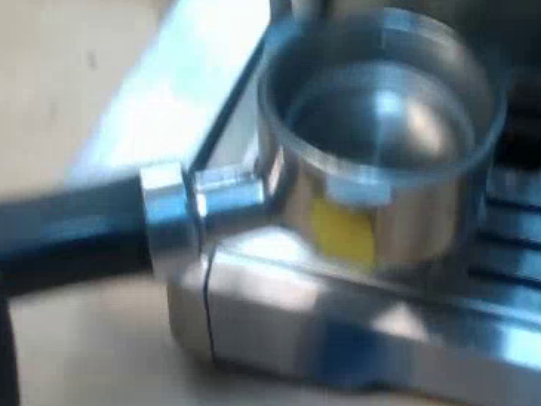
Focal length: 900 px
Query: What distance is the yellow tag seen at [343, 230] from the camera at in centimeters? No need to be exact. Leave out the unit.
Result: 23
